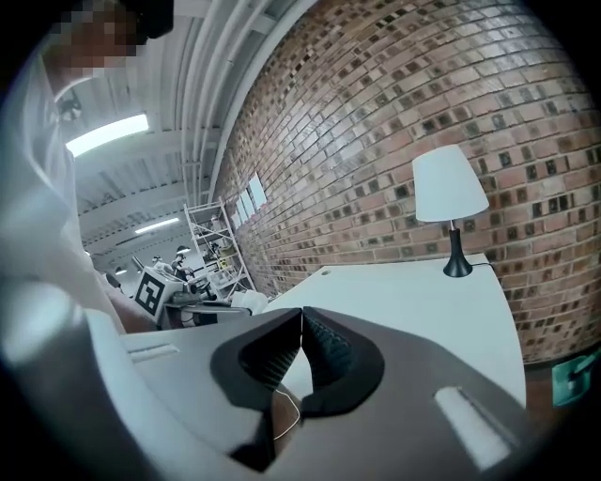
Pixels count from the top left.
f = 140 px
Distance from the surface at (251, 254) to the surface at (198, 209)?
[A] 119.6 cm
[B] 231.9 cm
A
How far from the surface at (335, 257) is the surface at (359, 163)?
[A] 52.0 cm
[B] 78.6 cm
A
in the picture how much farther away the surface at (251, 254) is than the surface at (335, 257)
[A] 110.8 cm
[B] 55.8 cm
A
Please give distance of the surface at (216, 240) from the surface at (286, 189).
[A] 388.5 cm
[B] 220.1 cm
B
How far does the surface at (286, 189) lie from the point of view of this shot?
[A] 23.4 cm
[B] 95.0 cm
[C] 47.1 cm
B
